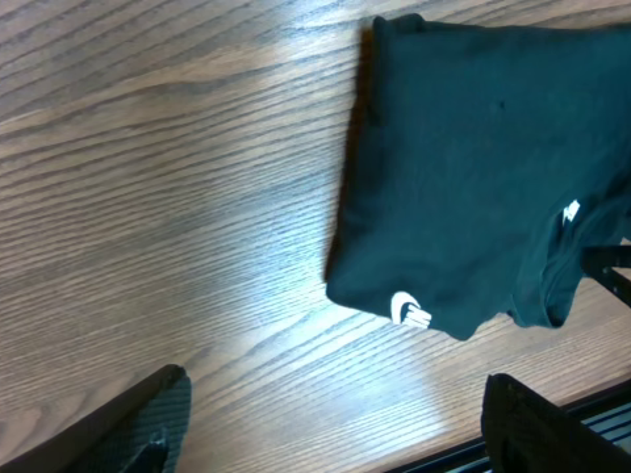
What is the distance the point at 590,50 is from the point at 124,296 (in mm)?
287

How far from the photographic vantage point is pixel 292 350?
296 millimetres

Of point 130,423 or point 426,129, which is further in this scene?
point 426,129

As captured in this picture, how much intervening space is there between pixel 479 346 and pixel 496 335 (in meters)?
0.01

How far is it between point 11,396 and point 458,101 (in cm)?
32.0

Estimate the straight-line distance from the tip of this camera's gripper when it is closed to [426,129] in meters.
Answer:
0.15

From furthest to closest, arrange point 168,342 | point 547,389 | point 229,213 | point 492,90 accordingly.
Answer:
point 547,389, point 168,342, point 229,213, point 492,90

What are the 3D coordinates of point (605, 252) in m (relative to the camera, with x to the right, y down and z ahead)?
(0.153, 0.009, 0.215)

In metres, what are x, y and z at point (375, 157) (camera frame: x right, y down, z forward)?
(0.031, -0.041, 0.218)

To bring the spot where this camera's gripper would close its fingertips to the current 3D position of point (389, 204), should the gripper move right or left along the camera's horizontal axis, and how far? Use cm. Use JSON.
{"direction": "right", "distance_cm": 3.5}

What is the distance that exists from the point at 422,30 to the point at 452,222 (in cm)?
10.1

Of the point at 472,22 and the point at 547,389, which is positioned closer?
the point at 472,22

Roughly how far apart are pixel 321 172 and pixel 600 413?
1.133 ft

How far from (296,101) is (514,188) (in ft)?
0.42

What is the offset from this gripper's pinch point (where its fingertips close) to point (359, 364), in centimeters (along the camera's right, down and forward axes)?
(2.8, 6.0, 21.8)

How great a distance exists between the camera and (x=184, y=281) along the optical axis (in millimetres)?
258

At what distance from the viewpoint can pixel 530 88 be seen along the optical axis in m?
0.21

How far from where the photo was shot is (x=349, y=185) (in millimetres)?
239

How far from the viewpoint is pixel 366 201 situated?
229mm

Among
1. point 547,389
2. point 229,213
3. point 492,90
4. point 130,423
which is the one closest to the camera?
point 130,423

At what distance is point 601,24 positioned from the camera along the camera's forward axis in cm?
21.8

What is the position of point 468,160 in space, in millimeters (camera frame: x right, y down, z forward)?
(80, -40, 220)

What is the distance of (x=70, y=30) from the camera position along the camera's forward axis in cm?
18.9

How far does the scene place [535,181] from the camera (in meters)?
0.23

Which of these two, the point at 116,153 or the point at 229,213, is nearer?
the point at 116,153

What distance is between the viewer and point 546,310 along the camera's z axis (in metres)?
0.28

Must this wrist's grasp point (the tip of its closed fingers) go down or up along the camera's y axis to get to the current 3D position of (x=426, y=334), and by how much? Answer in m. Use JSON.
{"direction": "down", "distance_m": 0.038}
